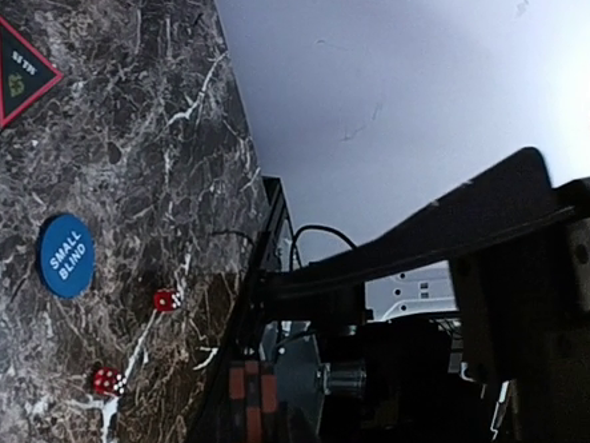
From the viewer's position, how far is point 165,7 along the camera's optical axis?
379mm

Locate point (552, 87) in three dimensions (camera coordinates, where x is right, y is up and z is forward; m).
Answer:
(0.378, 0.183, 0.575)

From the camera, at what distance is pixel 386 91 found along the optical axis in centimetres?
61.7

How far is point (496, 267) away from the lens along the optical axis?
0.150 metres

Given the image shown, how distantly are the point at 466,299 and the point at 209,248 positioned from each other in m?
0.329

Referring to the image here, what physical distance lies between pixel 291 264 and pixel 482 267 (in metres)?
0.603

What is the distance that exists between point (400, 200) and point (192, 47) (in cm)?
41.9

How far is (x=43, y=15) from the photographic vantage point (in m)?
0.223

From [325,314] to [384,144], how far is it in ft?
0.933

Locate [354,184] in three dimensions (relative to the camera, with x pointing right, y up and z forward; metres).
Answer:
(0.094, 0.057, 0.714)

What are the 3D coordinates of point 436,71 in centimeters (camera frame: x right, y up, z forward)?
(19.9, 20.2, 58.9)

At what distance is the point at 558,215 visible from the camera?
11.1 cm

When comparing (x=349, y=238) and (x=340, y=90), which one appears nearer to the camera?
(x=340, y=90)

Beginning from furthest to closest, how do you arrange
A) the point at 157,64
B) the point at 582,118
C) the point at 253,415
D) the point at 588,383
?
the point at 582,118 → the point at 157,64 → the point at 588,383 → the point at 253,415

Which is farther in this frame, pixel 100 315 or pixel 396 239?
pixel 100 315

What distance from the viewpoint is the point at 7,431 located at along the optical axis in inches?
7.30

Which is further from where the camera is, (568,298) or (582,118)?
(582,118)

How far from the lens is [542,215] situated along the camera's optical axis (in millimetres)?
110

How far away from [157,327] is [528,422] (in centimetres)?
28.3

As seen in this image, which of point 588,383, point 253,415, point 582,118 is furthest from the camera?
point 582,118

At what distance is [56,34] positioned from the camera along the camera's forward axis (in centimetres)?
23.6

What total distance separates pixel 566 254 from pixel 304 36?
0.532 m

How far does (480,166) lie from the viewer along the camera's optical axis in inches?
26.13
